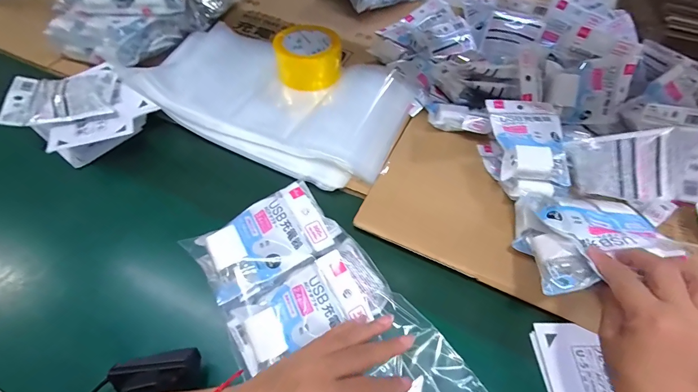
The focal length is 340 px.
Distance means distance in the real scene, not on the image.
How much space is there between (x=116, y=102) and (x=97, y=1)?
19.7 centimetres

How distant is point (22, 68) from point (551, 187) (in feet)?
3.51

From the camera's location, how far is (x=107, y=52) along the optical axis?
1.757 feet

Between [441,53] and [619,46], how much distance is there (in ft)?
0.86

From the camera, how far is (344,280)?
36.6cm

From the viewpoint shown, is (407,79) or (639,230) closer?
(639,230)

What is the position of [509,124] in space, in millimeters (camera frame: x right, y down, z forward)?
(223, -100, 469)

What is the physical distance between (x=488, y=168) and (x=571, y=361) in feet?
0.87

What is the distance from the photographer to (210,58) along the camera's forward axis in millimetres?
607

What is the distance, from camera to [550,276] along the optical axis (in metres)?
0.31

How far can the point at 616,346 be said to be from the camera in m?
0.27

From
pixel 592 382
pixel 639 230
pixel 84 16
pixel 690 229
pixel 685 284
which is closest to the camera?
pixel 685 284

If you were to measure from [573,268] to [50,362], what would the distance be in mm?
1131

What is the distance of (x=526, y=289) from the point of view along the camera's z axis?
39.3 centimetres

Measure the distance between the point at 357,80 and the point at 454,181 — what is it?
232 millimetres

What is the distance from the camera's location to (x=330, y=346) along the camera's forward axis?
0.958 ft

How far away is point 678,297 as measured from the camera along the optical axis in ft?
0.85

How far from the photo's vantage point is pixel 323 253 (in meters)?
0.37

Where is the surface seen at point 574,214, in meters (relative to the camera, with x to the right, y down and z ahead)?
(0.245, 0.020, 0.367)

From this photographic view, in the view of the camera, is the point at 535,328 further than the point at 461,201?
No

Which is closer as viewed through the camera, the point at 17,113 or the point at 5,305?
the point at 17,113

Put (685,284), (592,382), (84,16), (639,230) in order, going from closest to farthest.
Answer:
(685,284), (592,382), (639,230), (84,16)

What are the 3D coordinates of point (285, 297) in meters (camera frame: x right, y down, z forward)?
(-0.068, 0.108, 0.359)
